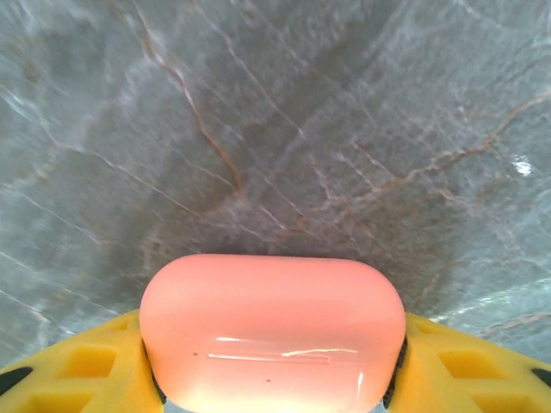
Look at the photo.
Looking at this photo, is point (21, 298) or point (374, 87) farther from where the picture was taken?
Point (21, 298).

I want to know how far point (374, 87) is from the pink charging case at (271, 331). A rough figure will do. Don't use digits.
Five centimetres.

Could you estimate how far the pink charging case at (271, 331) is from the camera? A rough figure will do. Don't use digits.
Seven centimetres.

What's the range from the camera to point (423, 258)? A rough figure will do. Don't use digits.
Eight centimetres.

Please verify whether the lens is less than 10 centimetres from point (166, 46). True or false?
True.

